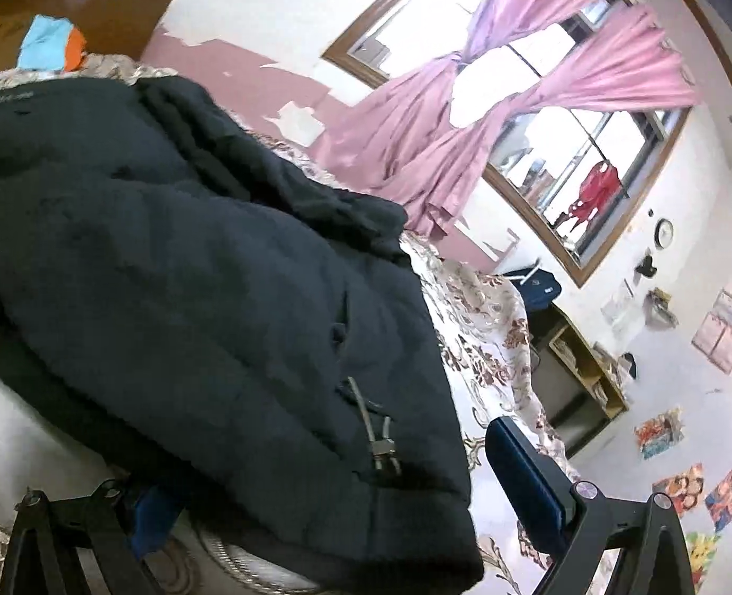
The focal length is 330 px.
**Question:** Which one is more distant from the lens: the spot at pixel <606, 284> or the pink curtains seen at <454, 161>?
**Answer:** the spot at pixel <606, 284>

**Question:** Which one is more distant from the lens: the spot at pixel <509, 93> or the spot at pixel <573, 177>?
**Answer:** the spot at pixel <573, 177>

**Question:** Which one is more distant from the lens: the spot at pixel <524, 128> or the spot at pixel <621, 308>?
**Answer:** the spot at pixel <621, 308>

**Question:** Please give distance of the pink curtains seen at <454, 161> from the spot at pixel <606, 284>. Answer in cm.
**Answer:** 123 centimeters

